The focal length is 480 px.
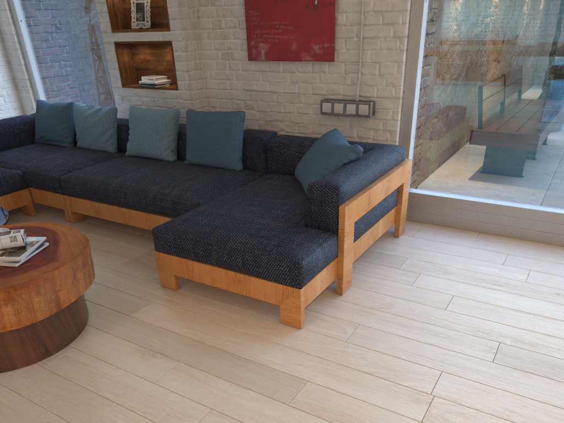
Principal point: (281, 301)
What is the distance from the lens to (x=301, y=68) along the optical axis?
142 inches

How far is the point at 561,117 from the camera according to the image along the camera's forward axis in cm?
297

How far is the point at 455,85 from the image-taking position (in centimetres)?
320

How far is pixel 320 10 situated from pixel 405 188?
136 centimetres

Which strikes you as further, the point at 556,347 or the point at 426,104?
the point at 426,104

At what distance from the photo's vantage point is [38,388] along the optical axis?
2.17 m

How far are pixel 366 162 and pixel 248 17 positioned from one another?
1682 millimetres

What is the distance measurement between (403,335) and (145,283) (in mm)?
1599

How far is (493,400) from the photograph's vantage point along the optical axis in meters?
2.00

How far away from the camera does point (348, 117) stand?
3586 millimetres

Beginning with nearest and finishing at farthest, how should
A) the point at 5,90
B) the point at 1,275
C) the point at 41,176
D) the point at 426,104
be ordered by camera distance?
the point at 1,275 → the point at 426,104 → the point at 41,176 → the point at 5,90

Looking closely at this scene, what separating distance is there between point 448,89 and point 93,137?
2.98 meters

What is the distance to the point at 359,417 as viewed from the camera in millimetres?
1940

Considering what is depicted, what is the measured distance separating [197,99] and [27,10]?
8.06ft

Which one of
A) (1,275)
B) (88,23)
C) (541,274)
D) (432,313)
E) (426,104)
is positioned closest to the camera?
(1,275)

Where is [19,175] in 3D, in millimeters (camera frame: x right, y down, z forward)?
(-2151, -1023, 3928)

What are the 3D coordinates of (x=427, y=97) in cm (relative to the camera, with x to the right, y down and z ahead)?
(101, -141, 333)

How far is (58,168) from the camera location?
12.7ft

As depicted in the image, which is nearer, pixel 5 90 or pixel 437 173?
pixel 437 173

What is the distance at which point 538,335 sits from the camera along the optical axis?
2.38 meters

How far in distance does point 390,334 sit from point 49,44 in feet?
16.0

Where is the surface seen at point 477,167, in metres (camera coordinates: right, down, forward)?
(1.37, -0.93, 3.36)

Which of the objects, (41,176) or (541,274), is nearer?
(541,274)
